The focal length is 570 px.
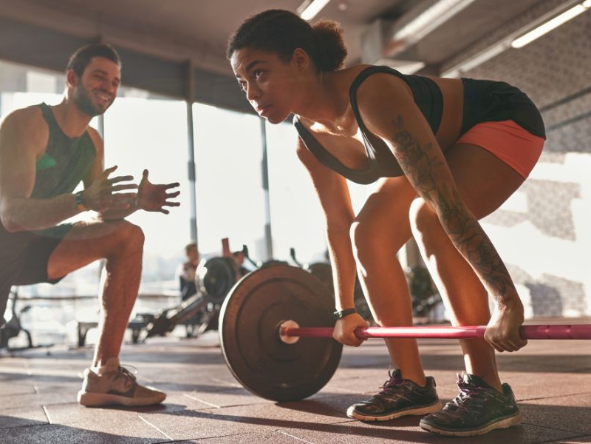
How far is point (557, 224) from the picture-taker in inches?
303

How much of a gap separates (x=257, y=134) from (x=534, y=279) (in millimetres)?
4340

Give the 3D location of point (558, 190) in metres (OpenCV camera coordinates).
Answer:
(3.47, -0.41, 7.70)

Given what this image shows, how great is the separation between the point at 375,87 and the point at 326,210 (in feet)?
1.75

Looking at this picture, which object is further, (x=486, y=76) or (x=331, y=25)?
(x=486, y=76)

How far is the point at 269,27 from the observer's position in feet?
4.44

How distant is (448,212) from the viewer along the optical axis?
3.64 feet

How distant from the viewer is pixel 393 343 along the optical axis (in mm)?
1523

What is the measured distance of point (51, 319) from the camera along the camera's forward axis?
6175 millimetres

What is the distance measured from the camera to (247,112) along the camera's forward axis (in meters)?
8.21

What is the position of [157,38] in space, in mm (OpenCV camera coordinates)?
(-1804, -2393, 7416)

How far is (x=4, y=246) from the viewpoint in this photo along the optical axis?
1.77 m

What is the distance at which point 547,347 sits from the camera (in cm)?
374

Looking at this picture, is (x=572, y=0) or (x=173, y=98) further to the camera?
(x=173, y=98)

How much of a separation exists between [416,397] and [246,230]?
6451 millimetres

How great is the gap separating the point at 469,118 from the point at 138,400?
1259 mm

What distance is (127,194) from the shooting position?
1566 mm

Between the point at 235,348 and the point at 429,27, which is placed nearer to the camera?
the point at 235,348

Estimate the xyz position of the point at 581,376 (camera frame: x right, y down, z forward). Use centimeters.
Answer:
(107, 58, 219)

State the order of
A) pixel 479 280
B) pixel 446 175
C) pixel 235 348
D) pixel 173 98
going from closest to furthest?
1. pixel 446 175
2. pixel 479 280
3. pixel 235 348
4. pixel 173 98

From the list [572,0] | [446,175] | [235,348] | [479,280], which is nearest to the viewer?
[446,175]

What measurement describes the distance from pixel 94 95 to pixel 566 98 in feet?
23.1

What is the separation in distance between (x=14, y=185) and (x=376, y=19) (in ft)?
21.4
